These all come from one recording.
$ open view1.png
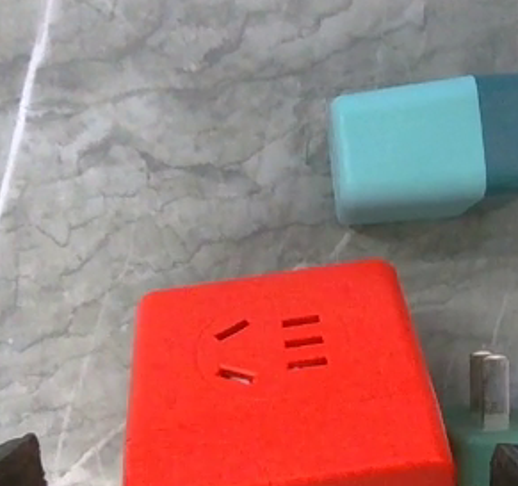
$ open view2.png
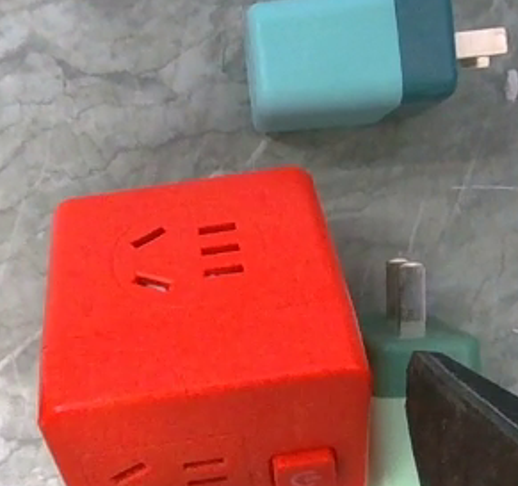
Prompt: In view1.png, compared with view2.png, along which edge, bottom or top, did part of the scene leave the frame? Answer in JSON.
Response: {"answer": "bottom"}

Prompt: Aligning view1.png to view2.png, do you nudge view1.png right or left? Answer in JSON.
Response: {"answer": "left"}

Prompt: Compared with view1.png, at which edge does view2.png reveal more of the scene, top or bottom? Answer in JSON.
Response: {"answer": "bottom"}

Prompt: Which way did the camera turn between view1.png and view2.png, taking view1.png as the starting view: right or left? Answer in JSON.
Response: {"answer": "right"}

